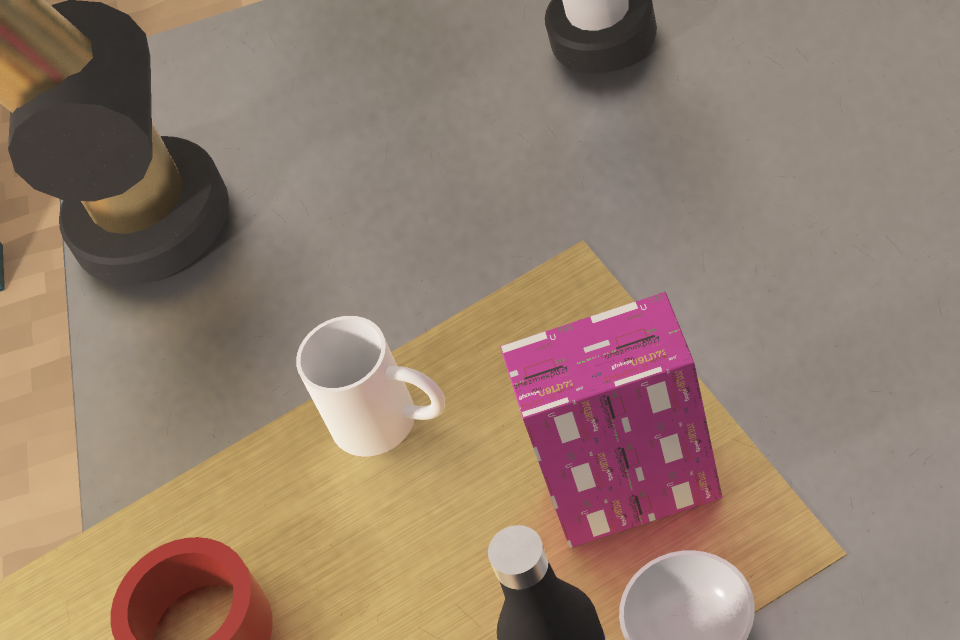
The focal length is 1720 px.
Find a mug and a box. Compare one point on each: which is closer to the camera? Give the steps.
Mug: at (367, 402), depth ≈ 121.7 cm
Box: at (615, 418), depth ≈ 107.9 cm
Comparison: 107.9 < 121.7
Closer to the camera: box
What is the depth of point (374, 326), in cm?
122.7
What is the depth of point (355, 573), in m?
1.21
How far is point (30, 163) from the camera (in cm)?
131.0
